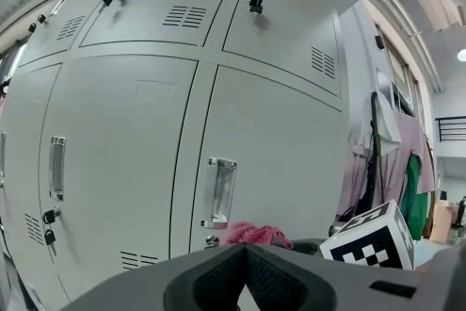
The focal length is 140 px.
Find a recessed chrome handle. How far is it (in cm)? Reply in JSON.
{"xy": [221, 170], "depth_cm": 20.5}
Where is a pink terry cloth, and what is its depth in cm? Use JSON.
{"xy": [242, 231], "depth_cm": 20.8}
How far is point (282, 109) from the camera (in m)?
0.222
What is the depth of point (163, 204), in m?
0.188
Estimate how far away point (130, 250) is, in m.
0.177
